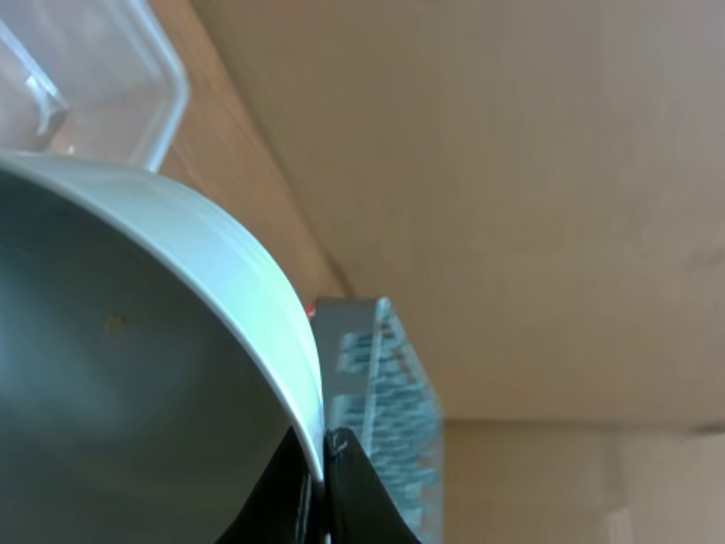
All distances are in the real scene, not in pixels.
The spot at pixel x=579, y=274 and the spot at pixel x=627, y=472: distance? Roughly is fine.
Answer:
Straight line: 650 mm.
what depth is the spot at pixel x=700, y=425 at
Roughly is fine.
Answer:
Estimated at 1166 mm.
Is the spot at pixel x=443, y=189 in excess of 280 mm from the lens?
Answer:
yes
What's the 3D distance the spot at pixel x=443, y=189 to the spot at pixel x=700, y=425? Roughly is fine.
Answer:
Estimated: 934 mm.
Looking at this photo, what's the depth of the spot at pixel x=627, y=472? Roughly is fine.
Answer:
About 1169 mm.
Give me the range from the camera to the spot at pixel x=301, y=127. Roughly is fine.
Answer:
Somewhere near 613 mm.
